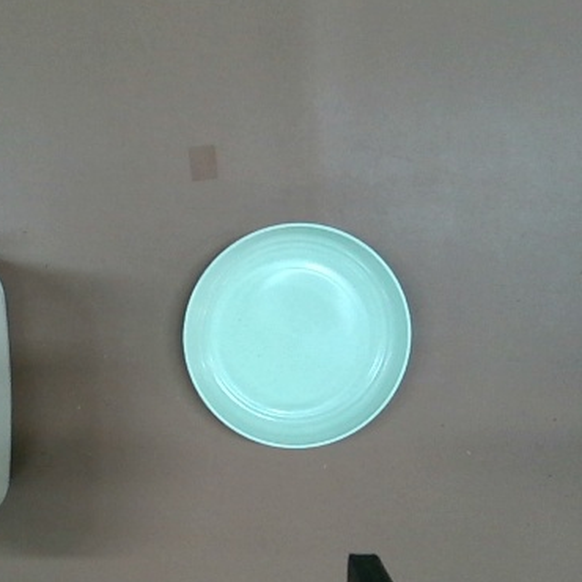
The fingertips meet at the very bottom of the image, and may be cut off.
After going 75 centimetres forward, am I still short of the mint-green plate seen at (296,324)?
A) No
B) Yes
A
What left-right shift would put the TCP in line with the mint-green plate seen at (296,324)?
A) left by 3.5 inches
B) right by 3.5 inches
B
